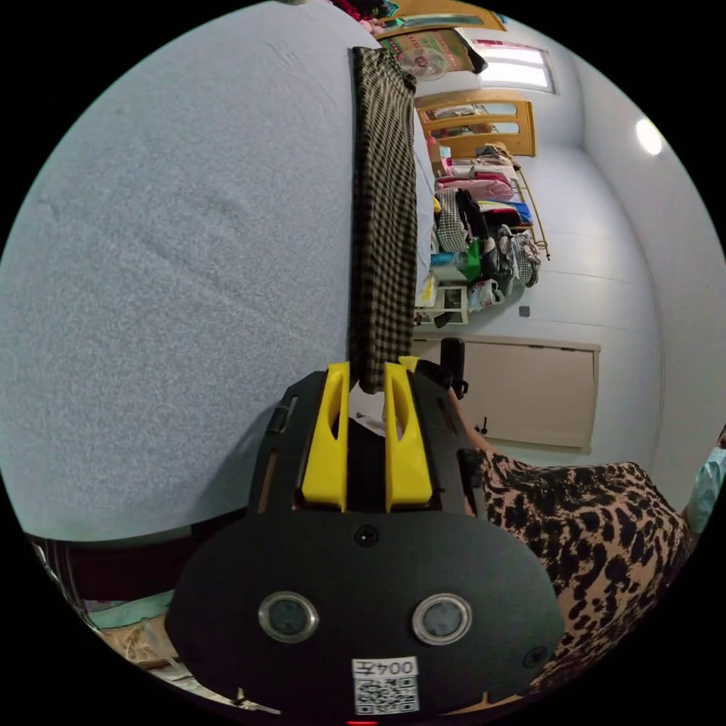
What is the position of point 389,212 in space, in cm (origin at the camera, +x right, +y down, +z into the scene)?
(3.8, -25.9, 29.3)

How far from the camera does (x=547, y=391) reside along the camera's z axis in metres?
1.87

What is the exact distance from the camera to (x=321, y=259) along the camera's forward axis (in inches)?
8.66

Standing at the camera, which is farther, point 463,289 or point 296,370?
point 463,289

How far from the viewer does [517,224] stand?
1643 millimetres

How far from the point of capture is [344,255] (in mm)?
255

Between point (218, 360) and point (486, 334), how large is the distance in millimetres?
2622

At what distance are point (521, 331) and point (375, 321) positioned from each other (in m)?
2.54

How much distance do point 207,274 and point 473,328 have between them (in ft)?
8.61

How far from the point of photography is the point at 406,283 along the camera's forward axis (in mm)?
362

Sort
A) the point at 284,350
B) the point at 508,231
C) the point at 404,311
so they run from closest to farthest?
the point at 284,350, the point at 404,311, the point at 508,231

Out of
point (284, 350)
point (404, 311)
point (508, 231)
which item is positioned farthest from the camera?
point (508, 231)

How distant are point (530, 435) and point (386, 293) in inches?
101.58

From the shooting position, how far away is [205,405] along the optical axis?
12.8cm

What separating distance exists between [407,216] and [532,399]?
2.47 metres

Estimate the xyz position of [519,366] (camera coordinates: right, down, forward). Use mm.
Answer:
(1713, -51, 2046)

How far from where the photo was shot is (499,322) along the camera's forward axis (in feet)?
7.17

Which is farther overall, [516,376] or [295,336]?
[516,376]

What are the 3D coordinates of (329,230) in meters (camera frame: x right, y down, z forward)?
(-0.045, -0.169, 0.223)

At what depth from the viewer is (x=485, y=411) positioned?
2180 millimetres

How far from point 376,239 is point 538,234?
9.806ft

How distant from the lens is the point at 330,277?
0.778 ft

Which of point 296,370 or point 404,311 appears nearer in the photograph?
point 296,370
